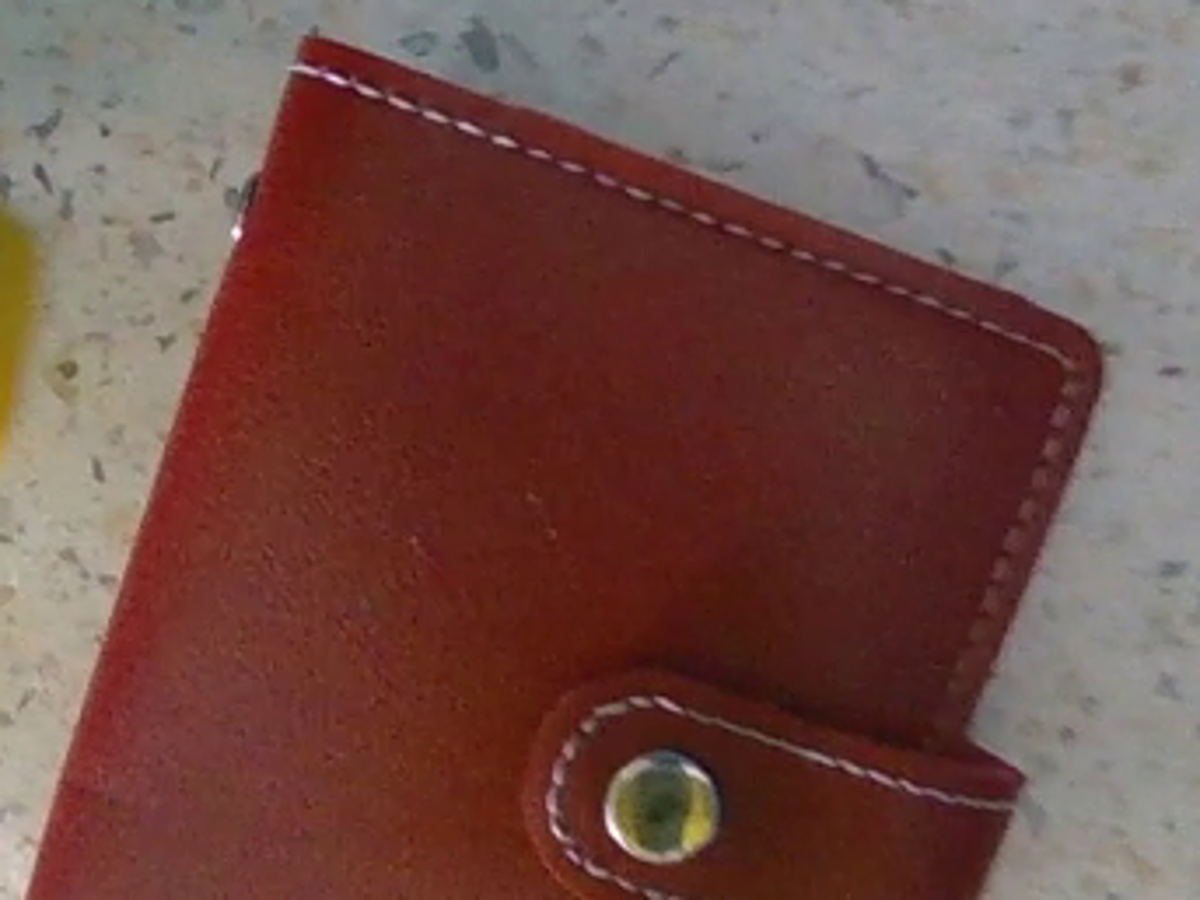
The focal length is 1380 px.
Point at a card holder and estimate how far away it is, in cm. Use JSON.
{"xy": [582, 474], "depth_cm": 11.8}
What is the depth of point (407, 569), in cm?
11.9
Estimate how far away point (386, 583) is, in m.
0.119
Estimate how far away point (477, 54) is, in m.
0.130
